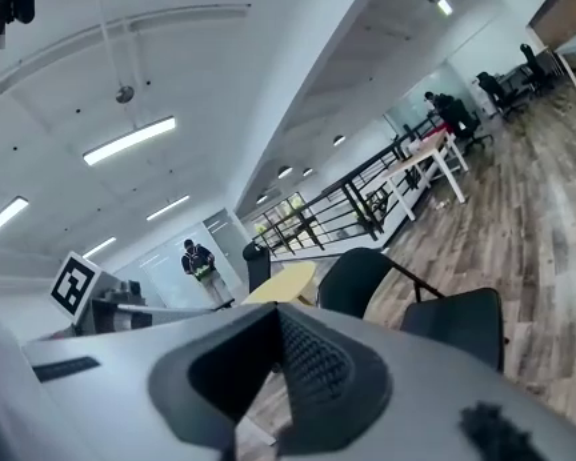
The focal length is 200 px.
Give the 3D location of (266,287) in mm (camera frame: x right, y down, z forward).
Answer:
(-151, 397, 1385)

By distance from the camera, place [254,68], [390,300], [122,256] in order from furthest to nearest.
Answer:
[122,256]
[254,68]
[390,300]

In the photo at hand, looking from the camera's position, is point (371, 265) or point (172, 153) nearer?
point (371, 265)

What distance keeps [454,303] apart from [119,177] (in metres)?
5.415

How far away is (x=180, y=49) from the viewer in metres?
1.833

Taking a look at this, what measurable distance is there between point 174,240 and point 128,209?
5.284ft

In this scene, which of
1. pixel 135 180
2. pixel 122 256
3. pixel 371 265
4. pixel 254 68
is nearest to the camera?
pixel 371 265

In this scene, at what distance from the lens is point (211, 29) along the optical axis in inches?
69.46

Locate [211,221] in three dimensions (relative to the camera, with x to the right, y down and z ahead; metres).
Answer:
(-2.330, -0.233, 5.852)

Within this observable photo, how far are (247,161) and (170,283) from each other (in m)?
4.005

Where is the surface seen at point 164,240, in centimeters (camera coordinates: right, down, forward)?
(-354.1, 35.9, 524.2)

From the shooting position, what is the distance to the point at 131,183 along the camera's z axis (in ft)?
13.034

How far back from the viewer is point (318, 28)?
1324mm

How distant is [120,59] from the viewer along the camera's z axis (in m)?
1.446

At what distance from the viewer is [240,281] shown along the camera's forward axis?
18.968 ft

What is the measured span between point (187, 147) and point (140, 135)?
2.491 m

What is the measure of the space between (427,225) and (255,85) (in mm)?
2973

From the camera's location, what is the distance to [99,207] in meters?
3.796

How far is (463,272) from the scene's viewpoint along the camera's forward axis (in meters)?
1.181

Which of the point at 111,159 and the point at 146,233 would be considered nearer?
the point at 111,159

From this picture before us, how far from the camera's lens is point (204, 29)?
1718 millimetres

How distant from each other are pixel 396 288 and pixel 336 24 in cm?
236.0
